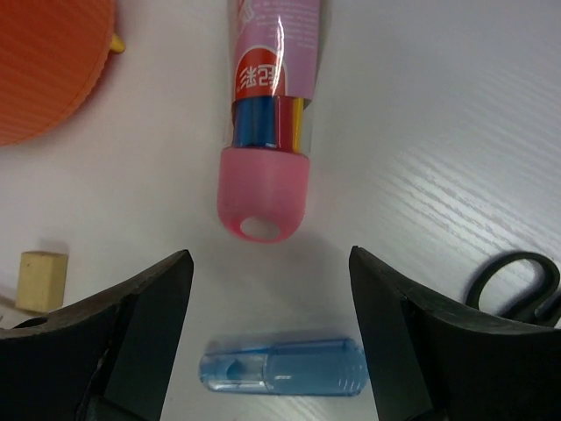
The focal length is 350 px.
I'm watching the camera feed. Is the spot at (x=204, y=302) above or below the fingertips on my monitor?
below
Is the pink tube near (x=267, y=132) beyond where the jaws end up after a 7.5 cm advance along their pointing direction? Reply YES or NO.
NO
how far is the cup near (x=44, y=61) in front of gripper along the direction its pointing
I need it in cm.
8.5
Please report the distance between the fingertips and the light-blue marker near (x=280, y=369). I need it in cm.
6.3
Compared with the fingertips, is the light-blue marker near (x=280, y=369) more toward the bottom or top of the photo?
bottom
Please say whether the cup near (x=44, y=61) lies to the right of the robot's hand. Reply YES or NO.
NO
